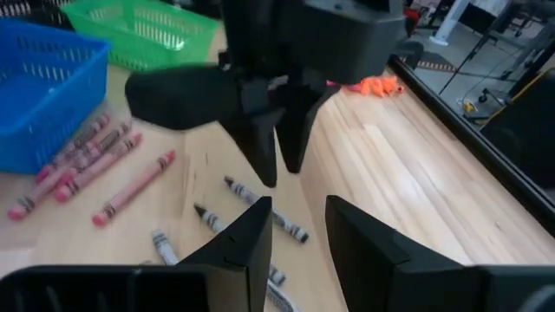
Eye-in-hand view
In the camera view, which side of the pink crayon at <72, 186>, right or left, faces toward the gripper?
Answer:
right
If this shot were displayed mirrored, like a selfie preview, is the pink crayon at <72, 186> on the right or left of the grey crayon at <276, 276>?
Answer:
right
If y coordinates were measured upward from the bottom edge of the photo, which of the pink crayon at <72, 186> or the grey crayon at <276, 276> would have the smaller y?
Answer:
the grey crayon
